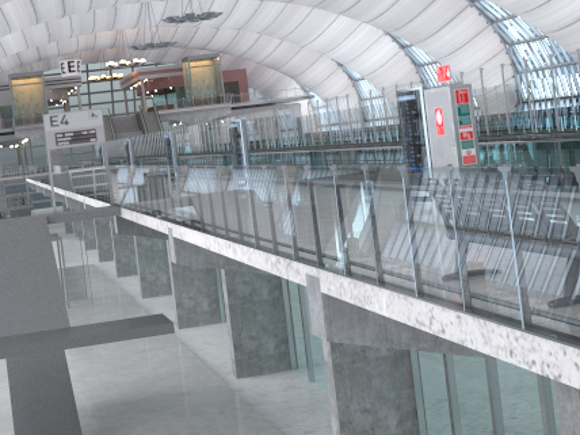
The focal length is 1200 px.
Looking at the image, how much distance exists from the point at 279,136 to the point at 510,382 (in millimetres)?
20926

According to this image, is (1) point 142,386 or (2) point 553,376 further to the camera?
(1) point 142,386

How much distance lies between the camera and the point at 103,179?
33795mm

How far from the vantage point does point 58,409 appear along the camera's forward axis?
27.4m

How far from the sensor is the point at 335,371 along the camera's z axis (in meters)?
23.1

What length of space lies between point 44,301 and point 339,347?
691cm

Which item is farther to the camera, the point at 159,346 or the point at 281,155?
the point at 159,346

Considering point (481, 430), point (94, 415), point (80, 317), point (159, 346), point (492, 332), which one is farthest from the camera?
point (80, 317)

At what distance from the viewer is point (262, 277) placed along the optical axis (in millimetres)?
32952

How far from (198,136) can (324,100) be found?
68.0 feet

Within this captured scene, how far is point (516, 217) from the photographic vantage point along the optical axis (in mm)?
7638

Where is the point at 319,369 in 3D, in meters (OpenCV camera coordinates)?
(0.72, 3.79, 30.59)

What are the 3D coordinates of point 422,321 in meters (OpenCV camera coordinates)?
(1.04, 0.82, 9.66)

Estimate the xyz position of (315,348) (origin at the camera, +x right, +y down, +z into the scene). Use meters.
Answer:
(0.62, 3.30, 30.71)

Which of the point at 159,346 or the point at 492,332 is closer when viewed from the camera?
the point at 492,332

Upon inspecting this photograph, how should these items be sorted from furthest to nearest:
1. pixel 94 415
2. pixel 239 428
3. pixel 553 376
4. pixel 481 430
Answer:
pixel 94 415 → pixel 239 428 → pixel 481 430 → pixel 553 376

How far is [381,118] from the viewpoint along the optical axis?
29098 millimetres

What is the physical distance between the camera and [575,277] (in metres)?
6.99

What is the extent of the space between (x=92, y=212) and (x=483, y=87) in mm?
11580

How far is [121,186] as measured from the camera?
29589 millimetres

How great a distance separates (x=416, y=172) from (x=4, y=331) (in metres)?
17.2

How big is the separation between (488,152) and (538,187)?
12.4m

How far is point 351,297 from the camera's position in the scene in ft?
37.7
